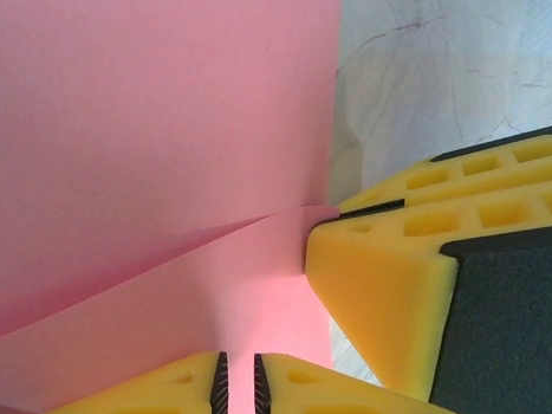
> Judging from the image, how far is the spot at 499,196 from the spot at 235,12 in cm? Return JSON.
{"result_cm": 6}
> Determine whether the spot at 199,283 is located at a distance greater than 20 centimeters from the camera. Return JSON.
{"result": false}
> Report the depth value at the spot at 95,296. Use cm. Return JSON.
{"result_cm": 8}
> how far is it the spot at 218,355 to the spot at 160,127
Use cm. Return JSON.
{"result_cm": 4}
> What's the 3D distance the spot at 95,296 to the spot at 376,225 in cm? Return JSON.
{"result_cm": 6}
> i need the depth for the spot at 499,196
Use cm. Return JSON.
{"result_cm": 9}
